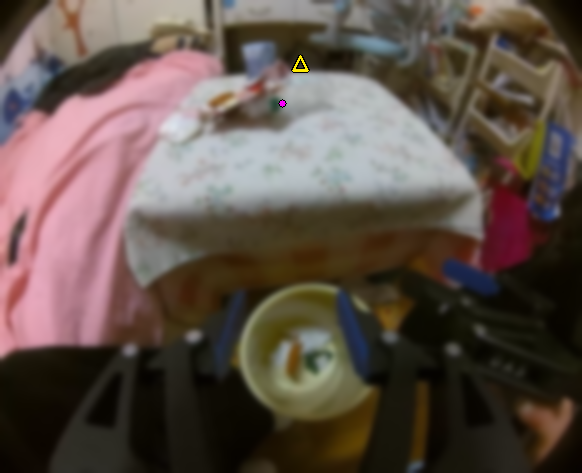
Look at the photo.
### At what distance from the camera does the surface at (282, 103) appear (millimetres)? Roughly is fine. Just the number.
320

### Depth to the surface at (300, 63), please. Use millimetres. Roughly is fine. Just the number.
1344

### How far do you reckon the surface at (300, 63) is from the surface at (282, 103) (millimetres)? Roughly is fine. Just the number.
1514

